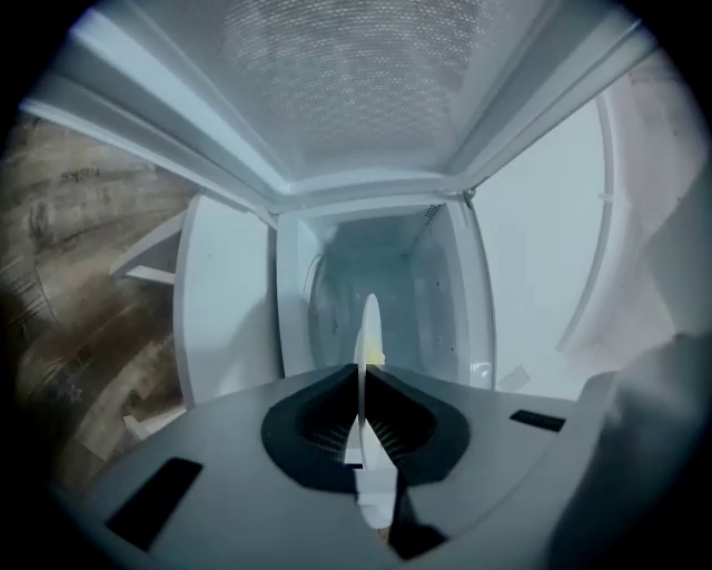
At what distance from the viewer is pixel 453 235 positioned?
6.62 inches

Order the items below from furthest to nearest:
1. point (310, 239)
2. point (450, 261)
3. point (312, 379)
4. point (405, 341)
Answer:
point (405, 341)
point (310, 239)
point (450, 261)
point (312, 379)

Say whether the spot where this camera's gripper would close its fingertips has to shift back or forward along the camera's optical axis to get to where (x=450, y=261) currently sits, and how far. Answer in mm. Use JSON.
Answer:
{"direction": "forward", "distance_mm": 75}

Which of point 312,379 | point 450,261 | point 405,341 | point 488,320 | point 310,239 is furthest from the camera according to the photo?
point 405,341

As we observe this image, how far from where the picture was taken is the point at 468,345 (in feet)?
0.501

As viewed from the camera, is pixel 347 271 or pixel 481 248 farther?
pixel 347 271

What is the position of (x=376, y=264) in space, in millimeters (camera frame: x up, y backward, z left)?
(45, -401, -45)

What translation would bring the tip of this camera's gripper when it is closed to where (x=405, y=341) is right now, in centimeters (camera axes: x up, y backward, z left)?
(-8.5, -27.0, -10.6)

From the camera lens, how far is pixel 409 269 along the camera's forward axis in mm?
388

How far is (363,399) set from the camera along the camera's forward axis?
9.5 centimetres

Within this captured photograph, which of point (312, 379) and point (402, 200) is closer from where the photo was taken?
point (312, 379)

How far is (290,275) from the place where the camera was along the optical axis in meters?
0.183

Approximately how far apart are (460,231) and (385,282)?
24.4 centimetres

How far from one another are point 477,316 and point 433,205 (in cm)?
13.2

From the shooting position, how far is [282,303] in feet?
0.591

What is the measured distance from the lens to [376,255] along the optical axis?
0.380 meters

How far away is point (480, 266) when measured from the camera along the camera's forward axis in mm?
155

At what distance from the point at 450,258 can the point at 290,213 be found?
199 mm

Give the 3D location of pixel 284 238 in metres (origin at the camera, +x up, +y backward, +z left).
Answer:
(0.053, -0.187, 0.087)

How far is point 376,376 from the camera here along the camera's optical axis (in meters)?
0.086

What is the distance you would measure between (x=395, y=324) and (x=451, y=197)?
11.67 inches

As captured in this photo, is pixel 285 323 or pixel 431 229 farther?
pixel 431 229

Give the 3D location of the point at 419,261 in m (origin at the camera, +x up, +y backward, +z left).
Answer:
(0.045, -0.327, -0.126)

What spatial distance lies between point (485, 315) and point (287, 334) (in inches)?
8.45

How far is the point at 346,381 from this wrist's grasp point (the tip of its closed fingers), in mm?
27

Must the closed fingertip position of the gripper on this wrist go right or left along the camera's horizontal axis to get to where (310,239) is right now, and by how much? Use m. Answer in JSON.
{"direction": "left", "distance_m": 0.072}

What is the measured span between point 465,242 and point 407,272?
0.229 meters
